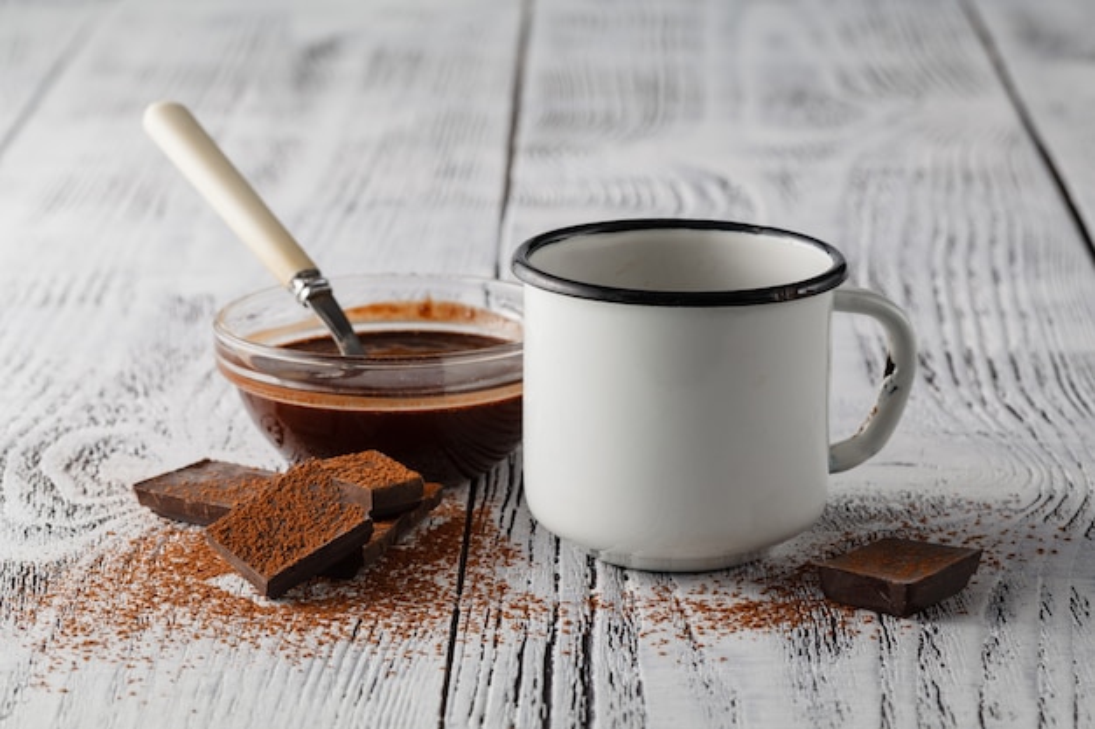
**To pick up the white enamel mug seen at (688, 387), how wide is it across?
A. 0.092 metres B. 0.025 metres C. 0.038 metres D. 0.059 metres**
A

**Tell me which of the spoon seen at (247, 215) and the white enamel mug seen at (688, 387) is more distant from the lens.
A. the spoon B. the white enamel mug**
A

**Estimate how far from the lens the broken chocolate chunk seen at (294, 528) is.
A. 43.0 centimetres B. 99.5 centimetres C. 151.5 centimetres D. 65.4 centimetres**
D

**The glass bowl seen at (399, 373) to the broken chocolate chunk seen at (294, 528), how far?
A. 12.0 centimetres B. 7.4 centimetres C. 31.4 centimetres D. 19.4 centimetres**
B

